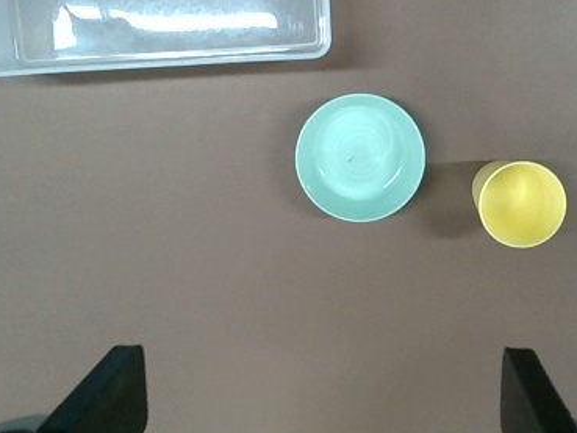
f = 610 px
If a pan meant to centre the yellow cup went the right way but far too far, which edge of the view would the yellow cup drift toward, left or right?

left

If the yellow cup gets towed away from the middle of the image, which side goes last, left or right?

left

